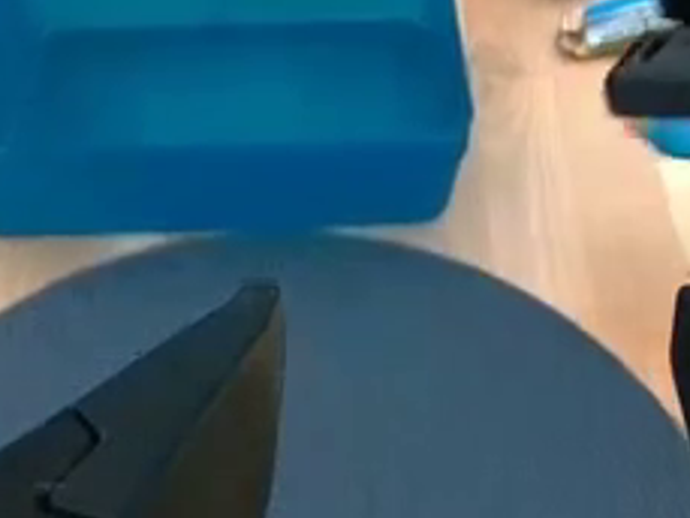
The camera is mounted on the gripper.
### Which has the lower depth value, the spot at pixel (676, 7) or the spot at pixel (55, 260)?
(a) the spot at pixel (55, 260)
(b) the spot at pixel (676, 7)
b

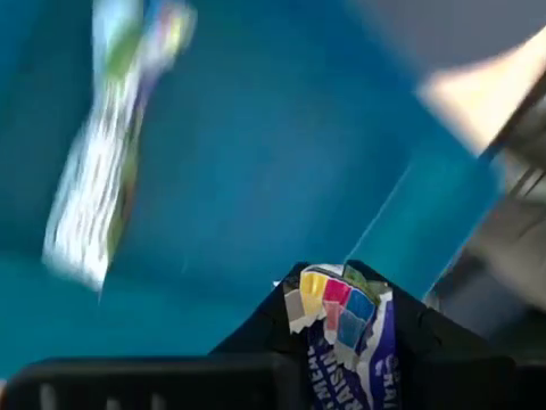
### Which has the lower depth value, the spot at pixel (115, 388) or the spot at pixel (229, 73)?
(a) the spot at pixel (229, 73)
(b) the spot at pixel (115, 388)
b

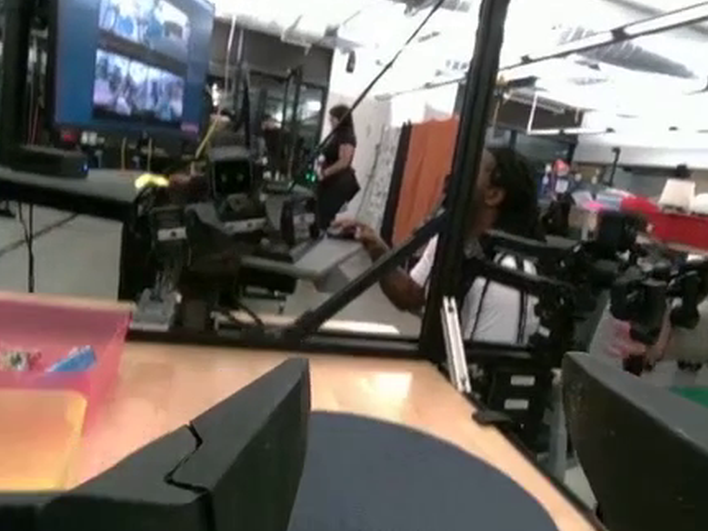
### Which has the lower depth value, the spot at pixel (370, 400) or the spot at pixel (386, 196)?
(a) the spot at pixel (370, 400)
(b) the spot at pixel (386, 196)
a

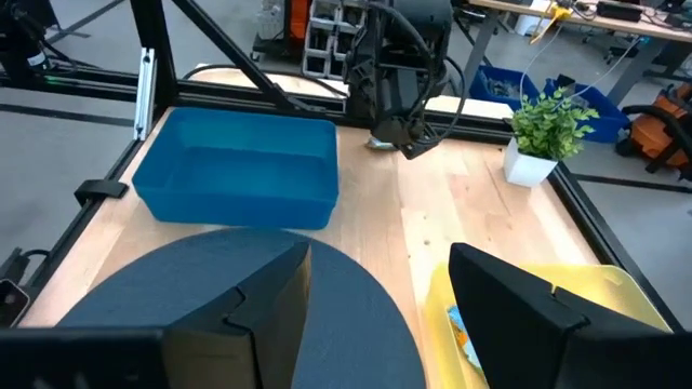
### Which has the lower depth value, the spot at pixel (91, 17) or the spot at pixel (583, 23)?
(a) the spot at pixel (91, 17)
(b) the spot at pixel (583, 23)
b

